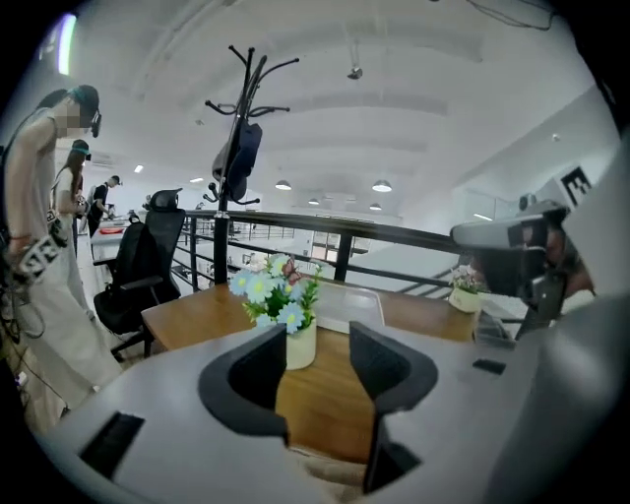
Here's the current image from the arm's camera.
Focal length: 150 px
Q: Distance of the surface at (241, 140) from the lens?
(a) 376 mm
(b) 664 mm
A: a
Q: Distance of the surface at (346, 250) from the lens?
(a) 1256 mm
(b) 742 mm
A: b
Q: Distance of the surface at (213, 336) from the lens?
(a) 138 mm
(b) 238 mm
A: b
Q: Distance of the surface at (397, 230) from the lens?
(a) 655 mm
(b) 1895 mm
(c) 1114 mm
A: a
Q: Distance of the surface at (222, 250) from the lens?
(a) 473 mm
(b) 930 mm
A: a
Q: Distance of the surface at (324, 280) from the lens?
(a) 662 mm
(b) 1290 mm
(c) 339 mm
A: a
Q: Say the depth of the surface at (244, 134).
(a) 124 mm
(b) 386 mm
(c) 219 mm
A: b
